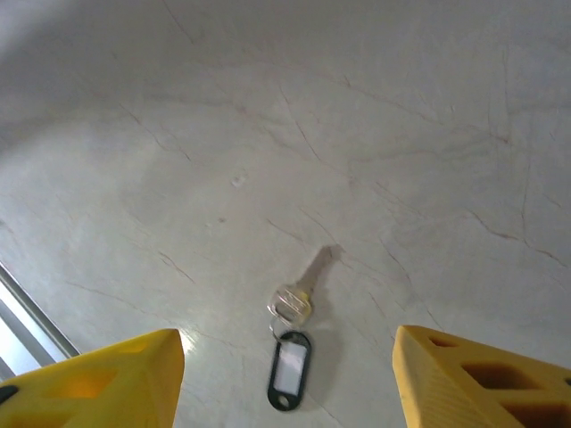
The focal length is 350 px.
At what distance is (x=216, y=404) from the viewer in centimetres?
21.8

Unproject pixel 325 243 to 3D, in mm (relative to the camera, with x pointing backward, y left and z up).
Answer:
(-214, -27, -17)

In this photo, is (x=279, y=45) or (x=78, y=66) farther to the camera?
(x=78, y=66)

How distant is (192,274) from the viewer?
0.751 ft

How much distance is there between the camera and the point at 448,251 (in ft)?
0.65

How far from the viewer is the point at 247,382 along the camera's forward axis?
0.707ft

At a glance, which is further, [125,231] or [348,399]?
[125,231]

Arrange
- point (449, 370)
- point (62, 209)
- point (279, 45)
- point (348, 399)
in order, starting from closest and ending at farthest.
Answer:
point (449, 370)
point (348, 399)
point (279, 45)
point (62, 209)

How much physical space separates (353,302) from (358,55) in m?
0.15

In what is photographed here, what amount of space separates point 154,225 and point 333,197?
0.397 feet

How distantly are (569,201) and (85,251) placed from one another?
30.4cm

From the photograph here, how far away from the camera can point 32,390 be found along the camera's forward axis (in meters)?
0.06

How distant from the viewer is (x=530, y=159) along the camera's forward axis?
0.640 ft

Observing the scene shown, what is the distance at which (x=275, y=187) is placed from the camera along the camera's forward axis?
22.3cm

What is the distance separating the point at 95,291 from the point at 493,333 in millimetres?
251

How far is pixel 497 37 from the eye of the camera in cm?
20.4

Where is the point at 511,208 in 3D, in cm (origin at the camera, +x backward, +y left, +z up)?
(-19.5, -12.9, 0.4)

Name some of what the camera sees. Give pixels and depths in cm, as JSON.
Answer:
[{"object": "small key", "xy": [302, 287], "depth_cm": 21.4}]
